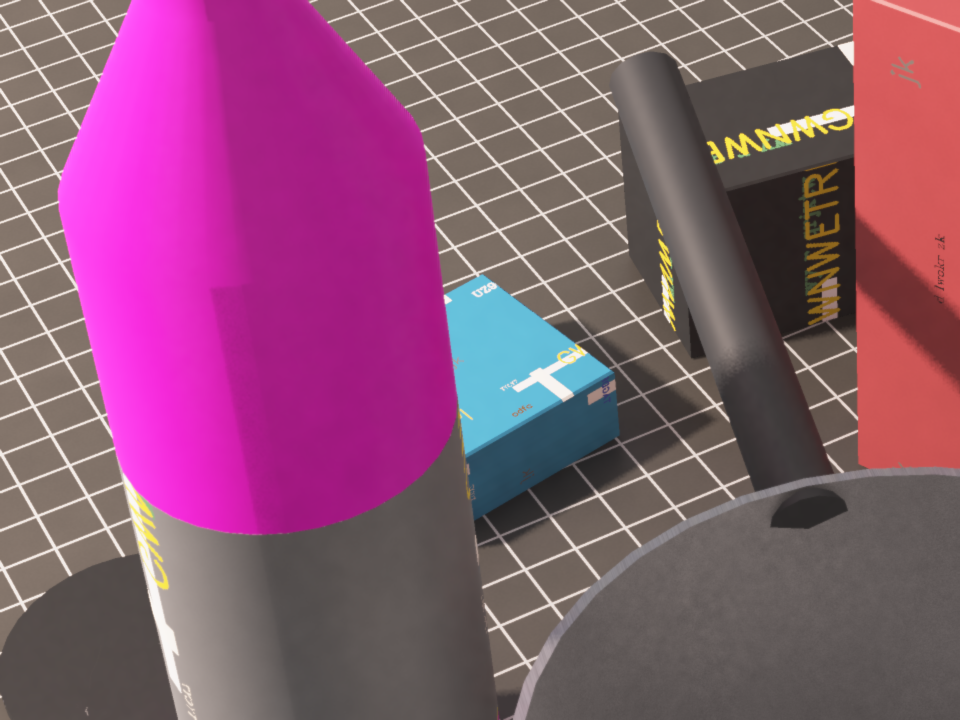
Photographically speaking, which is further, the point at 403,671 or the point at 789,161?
the point at 789,161

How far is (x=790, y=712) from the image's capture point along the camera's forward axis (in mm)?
801

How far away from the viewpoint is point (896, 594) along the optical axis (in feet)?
2.552

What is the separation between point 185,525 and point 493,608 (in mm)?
205

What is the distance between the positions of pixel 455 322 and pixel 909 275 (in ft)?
0.550

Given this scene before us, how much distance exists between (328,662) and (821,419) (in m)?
0.270

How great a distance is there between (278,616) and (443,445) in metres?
0.059

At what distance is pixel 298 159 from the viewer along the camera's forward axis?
0.646 m

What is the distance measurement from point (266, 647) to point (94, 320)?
100 millimetres

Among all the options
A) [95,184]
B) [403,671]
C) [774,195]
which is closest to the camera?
[95,184]

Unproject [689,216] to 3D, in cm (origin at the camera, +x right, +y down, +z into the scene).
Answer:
(6.0, -4.1, 81.7)

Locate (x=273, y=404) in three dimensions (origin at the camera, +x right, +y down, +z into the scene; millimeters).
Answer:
(-48, 10, 672)

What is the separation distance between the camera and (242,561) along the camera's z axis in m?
0.705

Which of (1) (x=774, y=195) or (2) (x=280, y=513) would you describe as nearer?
(2) (x=280, y=513)

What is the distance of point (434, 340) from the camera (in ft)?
2.288

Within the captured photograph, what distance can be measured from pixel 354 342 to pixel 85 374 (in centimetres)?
34.6

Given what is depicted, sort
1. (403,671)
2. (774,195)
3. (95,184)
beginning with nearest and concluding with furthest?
(95,184)
(403,671)
(774,195)

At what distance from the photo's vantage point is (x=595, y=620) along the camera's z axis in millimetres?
732

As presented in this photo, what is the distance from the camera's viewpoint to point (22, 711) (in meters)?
0.870

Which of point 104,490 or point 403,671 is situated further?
point 104,490

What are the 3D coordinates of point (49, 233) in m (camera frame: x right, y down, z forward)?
(-0.160, -0.047, 1.064)

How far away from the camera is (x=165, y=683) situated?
0.874 meters

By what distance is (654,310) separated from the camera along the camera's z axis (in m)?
0.996
